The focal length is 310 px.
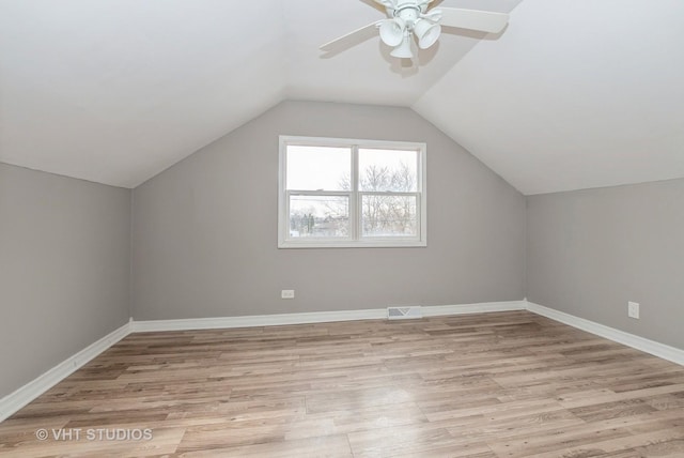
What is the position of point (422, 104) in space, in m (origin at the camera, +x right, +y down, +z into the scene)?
(0.97, -1.49, 3.77)

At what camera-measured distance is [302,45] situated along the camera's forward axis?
2.58 m

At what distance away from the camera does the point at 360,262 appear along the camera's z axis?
3.88 metres

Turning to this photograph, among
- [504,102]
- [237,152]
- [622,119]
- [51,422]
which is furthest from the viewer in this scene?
[237,152]

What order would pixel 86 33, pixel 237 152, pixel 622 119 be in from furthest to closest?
pixel 237 152
pixel 622 119
pixel 86 33

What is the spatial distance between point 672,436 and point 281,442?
7.17 ft

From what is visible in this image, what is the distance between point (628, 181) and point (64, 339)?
5087 mm

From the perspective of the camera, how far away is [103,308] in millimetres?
2939

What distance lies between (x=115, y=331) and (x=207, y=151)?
208 centimetres

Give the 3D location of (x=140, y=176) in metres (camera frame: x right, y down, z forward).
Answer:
(-2.08, -0.54, 3.24)

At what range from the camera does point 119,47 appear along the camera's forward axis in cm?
162

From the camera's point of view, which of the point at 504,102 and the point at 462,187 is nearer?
the point at 504,102

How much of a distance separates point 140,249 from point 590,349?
15.3 feet

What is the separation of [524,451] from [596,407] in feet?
2.59

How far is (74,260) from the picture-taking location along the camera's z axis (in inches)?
99.0

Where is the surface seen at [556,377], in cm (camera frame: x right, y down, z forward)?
(166, 114, 243)

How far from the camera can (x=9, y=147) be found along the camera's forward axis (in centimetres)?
179

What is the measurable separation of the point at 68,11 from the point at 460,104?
10.5 ft

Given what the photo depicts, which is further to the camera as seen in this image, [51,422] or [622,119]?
[622,119]

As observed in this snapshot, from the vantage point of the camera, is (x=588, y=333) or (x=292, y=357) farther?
(x=588, y=333)

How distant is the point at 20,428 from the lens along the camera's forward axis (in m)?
1.81

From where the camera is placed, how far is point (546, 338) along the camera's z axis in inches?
127

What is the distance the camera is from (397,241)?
3.96 meters
